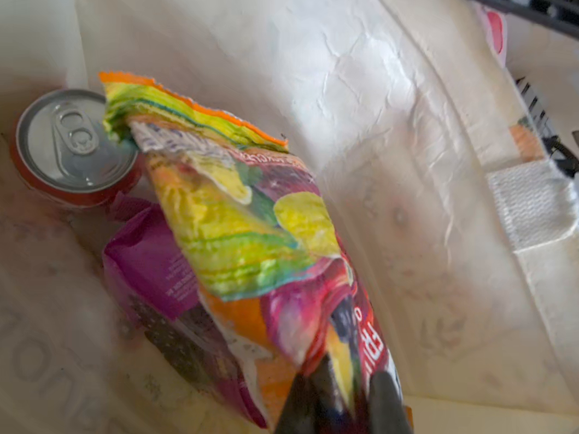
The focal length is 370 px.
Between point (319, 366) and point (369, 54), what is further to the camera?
point (369, 54)

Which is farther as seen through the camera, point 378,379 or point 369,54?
point 369,54

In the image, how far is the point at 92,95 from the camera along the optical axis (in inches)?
8.50

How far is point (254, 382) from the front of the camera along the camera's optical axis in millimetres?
90

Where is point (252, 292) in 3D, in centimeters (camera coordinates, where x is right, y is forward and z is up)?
(-0.7, 8.1, -1.5)

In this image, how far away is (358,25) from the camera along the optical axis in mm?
174

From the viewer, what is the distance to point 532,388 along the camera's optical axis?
0.192 meters

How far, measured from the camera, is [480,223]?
0.185 m

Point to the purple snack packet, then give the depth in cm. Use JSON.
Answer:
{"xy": [155, 277], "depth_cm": 20.9}

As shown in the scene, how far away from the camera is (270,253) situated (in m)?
0.085

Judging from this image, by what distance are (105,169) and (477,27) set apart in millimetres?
208

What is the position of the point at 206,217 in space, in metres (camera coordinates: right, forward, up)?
(-0.017, 0.084, 0.000)

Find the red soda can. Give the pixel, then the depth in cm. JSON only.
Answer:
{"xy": [76, 147], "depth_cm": 21.5}

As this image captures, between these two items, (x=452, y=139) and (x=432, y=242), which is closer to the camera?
(x=452, y=139)

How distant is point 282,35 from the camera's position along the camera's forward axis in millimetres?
181

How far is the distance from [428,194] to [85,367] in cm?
20.9

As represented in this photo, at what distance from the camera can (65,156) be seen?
0.700ft

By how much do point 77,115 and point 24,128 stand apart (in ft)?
0.077
